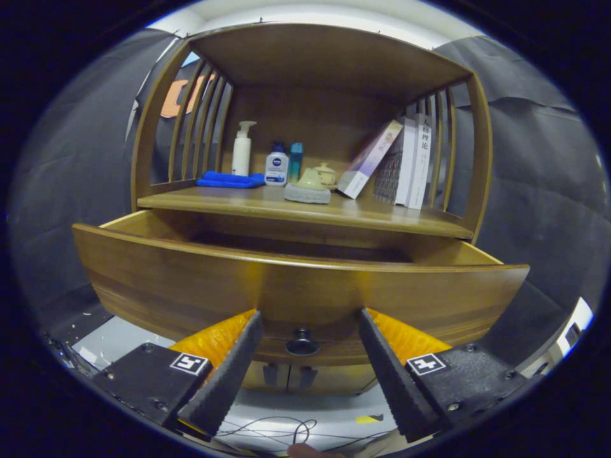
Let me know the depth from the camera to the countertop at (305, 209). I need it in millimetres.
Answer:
257 millimetres
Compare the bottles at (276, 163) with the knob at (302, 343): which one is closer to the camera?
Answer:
The knob
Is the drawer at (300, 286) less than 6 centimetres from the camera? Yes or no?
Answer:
No
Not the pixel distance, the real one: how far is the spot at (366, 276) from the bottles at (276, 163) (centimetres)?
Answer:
47.2 centimetres
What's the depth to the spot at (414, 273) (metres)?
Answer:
0.128 metres
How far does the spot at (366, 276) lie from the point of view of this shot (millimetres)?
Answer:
129 millimetres
